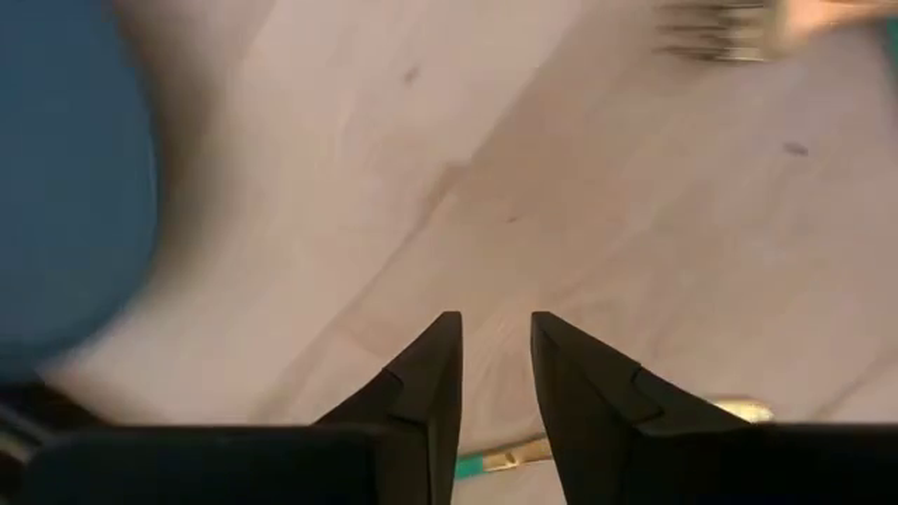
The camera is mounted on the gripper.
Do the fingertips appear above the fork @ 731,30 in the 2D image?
No.
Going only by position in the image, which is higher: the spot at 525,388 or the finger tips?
The finger tips.
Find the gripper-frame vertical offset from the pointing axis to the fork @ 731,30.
Up: 78 mm.
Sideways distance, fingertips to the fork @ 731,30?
Right: 93 mm.
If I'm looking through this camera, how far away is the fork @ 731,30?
167 mm.
